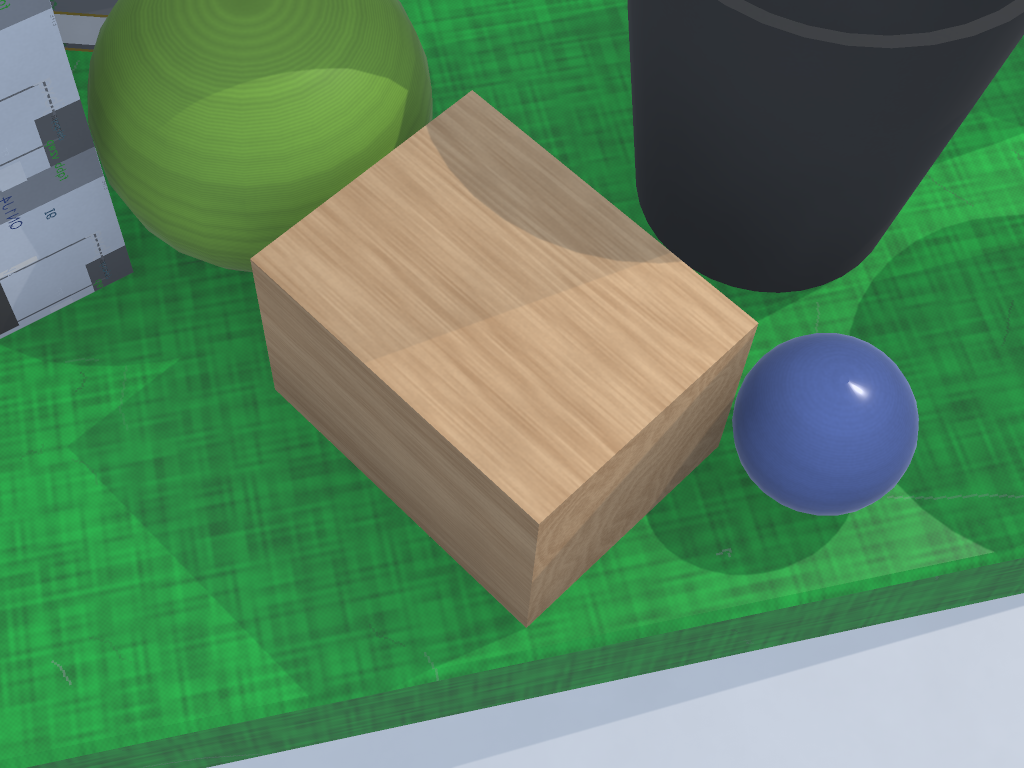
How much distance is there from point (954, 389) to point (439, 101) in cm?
14.8

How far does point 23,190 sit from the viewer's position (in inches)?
13.51

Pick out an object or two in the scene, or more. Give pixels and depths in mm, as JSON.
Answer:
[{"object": "block", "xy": [500, 351], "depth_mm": 319}]

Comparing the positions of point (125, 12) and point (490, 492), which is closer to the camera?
point (490, 492)

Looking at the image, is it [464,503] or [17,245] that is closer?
[464,503]

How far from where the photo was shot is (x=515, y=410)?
313mm

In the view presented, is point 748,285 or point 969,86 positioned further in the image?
point 748,285

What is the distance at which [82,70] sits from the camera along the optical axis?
0.419 m

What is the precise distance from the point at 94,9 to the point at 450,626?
0.184 meters

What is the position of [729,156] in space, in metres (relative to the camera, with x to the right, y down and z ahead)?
(0.046, -0.048, 0.342)

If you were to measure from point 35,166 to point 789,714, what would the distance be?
39.22 inches

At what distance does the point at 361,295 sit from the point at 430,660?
8.0 cm

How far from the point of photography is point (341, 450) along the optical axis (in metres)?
0.367

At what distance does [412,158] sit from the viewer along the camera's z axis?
0.341m

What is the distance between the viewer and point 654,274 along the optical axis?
1.080 ft

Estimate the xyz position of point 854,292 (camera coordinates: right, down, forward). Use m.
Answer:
(0.083, -0.022, 0.394)

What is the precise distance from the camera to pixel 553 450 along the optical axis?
0.309 metres

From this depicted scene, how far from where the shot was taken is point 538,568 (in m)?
0.323
